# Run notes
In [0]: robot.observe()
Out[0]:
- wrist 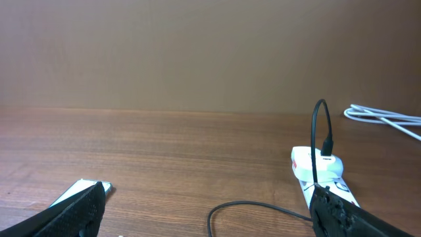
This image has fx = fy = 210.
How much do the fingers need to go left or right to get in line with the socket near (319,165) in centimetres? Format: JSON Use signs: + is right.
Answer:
{"right_cm": 16.6}
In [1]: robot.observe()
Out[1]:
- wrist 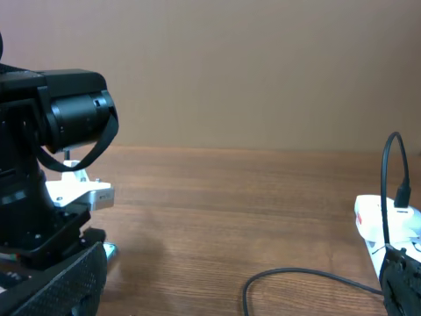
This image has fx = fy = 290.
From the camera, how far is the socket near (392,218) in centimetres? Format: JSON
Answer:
{"estimate_cm": 32.0}
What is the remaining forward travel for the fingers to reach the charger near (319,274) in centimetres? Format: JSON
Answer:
{"estimate_cm": 16.6}
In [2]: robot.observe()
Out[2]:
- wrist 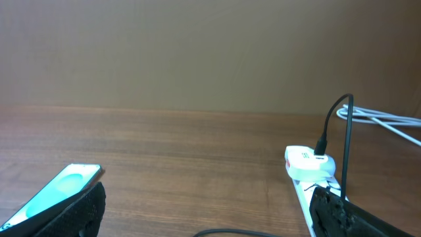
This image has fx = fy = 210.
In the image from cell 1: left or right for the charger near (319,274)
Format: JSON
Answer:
{"estimate": "right"}
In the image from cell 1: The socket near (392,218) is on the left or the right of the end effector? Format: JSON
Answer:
{"estimate": "right"}
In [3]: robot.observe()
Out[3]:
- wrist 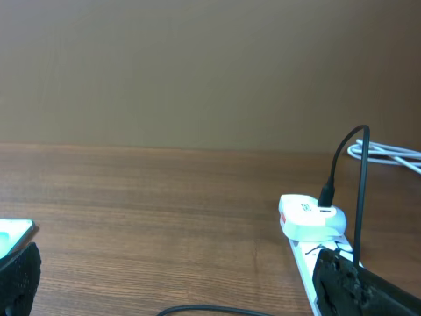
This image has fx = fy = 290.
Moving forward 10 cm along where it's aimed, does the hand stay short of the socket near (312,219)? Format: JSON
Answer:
{"estimate": true}
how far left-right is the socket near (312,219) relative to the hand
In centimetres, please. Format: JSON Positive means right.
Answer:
{"right_cm": 15.3}
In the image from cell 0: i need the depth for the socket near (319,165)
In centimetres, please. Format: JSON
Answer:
{"estimate_cm": 31.9}
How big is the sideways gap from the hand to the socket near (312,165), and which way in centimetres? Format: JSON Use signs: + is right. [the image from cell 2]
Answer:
{"right_cm": 15.6}
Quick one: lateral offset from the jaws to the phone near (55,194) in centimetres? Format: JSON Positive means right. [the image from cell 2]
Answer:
{"right_cm": -24.1}
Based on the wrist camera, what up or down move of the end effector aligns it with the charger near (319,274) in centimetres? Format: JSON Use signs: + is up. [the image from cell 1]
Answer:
{"up_cm": -18.2}
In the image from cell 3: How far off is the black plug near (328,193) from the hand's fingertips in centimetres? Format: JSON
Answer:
{"estimate_cm": 29.6}
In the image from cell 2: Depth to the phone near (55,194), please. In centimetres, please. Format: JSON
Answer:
{"estimate_cm": 33.2}
